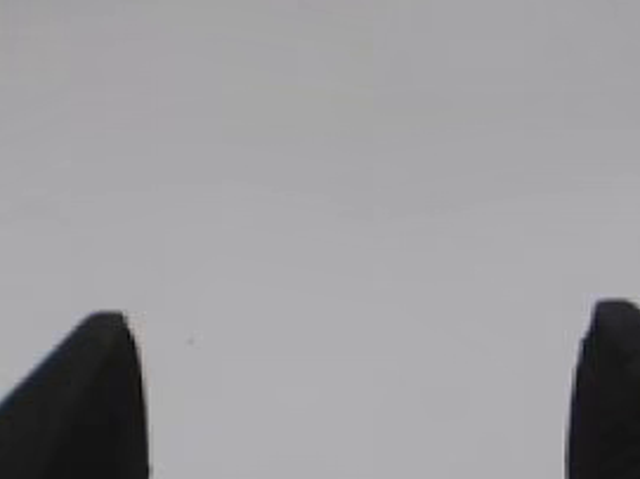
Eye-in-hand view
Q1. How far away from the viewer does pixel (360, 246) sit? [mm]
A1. 358 millimeters

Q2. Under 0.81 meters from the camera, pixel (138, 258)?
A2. Yep

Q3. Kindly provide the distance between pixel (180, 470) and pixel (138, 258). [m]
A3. 0.068 meters

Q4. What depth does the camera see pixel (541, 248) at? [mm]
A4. 362 millimeters

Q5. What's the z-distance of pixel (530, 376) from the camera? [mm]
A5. 338 millimeters

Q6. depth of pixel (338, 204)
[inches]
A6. 14.4 inches

